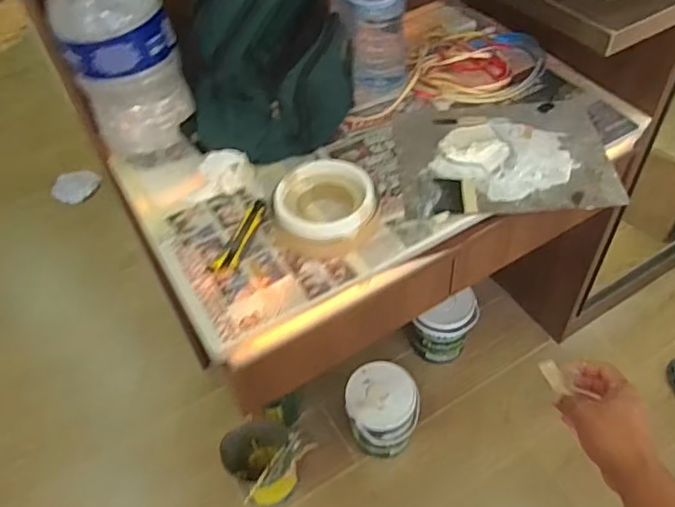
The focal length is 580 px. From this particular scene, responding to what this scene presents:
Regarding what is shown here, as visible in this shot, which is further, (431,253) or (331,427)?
(331,427)

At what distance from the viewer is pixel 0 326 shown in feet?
6.700

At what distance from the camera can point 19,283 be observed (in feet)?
6.982

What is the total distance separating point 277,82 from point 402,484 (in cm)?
104.6

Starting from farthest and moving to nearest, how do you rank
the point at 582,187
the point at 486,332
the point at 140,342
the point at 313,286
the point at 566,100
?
1. the point at 140,342
2. the point at 486,332
3. the point at 566,100
4. the point at 582,187
5. the point at 313,286

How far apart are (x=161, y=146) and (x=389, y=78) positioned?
0.486 m

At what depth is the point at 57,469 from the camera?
1725 millimetres

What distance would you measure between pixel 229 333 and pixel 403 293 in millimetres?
337

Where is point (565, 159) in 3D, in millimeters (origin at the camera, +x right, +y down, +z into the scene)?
(410, -169, 1045)

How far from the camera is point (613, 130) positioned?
1097 mm

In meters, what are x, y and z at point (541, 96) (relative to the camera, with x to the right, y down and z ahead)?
(0.412, -0.318, 1.174)

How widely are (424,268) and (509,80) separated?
0.455m

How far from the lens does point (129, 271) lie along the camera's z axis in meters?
2.135

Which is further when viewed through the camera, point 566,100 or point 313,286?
point 566,100

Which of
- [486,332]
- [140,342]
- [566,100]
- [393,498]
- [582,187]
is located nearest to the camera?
[582,187]

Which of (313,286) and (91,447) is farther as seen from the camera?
(91,447)

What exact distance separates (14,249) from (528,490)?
1.964 m

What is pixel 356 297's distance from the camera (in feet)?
3.089

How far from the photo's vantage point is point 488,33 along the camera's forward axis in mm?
1282

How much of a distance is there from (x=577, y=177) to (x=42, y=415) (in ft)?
5.602

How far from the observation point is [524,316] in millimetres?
1726

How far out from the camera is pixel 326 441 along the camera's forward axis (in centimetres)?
157.4

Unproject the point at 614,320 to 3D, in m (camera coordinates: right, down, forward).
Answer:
(0.799, 0.195, 1.677)
